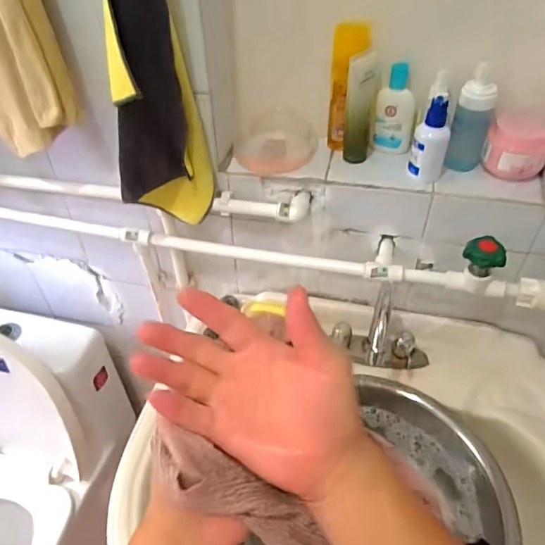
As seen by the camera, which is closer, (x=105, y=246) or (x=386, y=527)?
(x=386, y=527)

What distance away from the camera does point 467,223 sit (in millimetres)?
710

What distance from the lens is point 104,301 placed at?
3.397ft

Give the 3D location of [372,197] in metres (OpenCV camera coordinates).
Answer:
(0.147, -0.111, 0.715)

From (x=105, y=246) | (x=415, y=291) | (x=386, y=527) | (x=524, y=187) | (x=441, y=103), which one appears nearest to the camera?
(x=386, y=527)

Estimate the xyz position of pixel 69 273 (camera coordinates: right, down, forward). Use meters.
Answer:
(-0.424, 0.002, 1.011)

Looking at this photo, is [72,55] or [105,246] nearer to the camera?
[72,55]

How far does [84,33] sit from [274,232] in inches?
15.10

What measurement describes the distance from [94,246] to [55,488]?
0.561 meters

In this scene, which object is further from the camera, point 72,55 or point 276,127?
point 276,127

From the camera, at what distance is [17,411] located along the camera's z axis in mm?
1048

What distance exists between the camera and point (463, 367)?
799 mm

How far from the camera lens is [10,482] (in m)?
1.086

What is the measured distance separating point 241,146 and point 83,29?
26.8 cm

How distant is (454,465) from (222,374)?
0.544 metres

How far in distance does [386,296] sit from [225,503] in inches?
15.60

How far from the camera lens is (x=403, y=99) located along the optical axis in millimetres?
689

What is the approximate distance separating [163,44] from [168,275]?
44.5 centimetres

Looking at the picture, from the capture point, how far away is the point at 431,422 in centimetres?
79.1

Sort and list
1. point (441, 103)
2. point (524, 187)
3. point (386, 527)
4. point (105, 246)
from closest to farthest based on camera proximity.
point (386, 527) → point (441, 103) → point (524, 187) → point (105, 246)

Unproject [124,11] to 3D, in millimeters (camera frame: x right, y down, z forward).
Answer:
(-165, -291, 540)

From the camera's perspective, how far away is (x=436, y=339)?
819mm

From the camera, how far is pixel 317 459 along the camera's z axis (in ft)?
1.034
